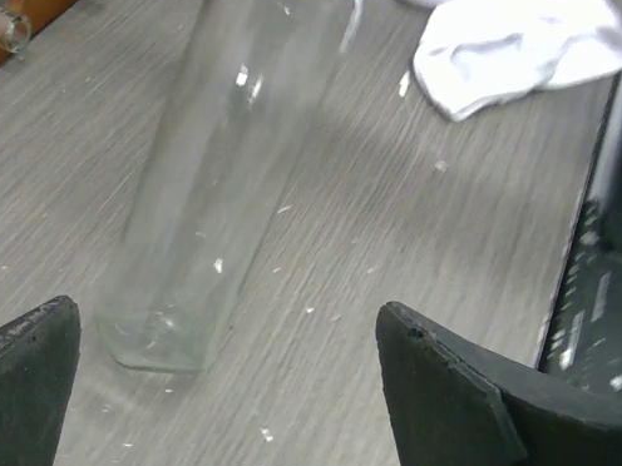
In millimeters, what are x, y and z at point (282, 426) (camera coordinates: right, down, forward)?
(-15, 102, 284)

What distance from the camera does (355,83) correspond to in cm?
45.6

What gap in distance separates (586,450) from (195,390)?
0.815ft

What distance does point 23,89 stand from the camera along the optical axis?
0.400m

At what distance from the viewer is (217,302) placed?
0.318 m

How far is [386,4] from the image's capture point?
531mm

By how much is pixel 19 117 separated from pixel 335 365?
29.3 cm

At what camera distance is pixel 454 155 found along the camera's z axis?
16.58 inches

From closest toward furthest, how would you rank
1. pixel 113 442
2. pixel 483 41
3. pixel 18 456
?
pixel 18 456, pixel 113 442, pixel 483 41

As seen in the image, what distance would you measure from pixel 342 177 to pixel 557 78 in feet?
0.727

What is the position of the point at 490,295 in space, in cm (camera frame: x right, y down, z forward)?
(11.0, 3.9, 35.3)

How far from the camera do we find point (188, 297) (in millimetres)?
316

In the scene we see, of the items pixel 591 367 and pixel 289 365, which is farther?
pixel 591 367

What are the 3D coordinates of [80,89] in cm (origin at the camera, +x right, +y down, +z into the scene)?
(-18.2, -11.4, 40.9)

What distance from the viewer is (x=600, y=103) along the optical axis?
0.481 meters

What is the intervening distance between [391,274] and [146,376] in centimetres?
16.3

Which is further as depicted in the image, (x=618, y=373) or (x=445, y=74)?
(x=445, y=74)

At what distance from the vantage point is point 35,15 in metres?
0.427

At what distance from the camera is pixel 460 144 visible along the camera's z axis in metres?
0.429

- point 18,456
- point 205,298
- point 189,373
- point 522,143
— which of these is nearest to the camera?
point 18,456

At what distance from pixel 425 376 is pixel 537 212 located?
0.317m

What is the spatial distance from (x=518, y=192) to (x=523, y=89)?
10.2 centimetres
